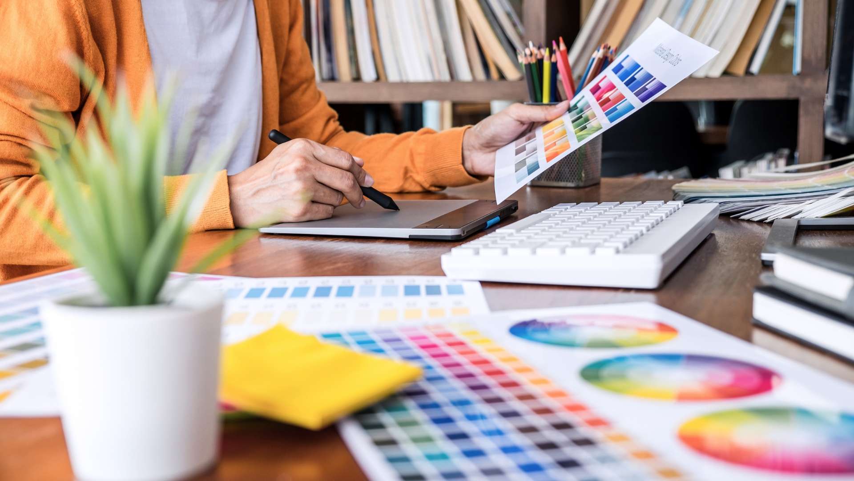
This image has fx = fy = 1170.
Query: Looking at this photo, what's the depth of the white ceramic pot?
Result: 560 millimetres
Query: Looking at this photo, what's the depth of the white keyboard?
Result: 888 millimetres
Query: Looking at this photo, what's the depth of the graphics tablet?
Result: 1195 millimetres
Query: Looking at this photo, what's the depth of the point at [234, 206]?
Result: 1209 millimetres
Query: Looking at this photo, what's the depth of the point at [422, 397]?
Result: 650 millimetres
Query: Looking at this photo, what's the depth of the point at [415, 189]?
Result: 1571 millimetres
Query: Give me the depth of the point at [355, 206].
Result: 1242 millimetres
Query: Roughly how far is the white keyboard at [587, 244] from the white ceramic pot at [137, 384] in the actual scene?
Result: 425 millimetres
